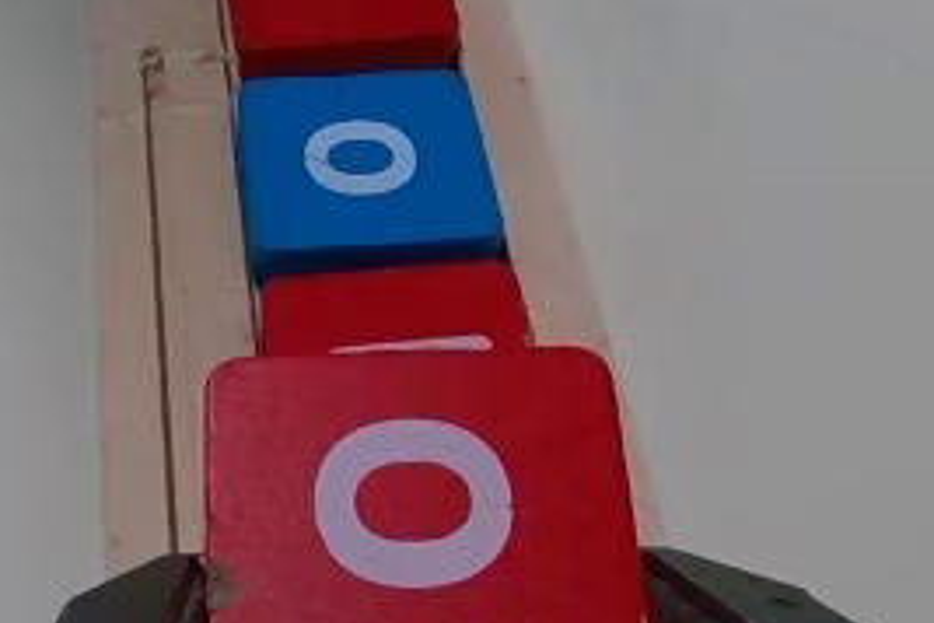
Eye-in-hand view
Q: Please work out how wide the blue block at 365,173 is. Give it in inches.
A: The blue block at 365,173: about 1.2 inches.
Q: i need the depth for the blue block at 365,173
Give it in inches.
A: Its depth is about 7.0 inches.
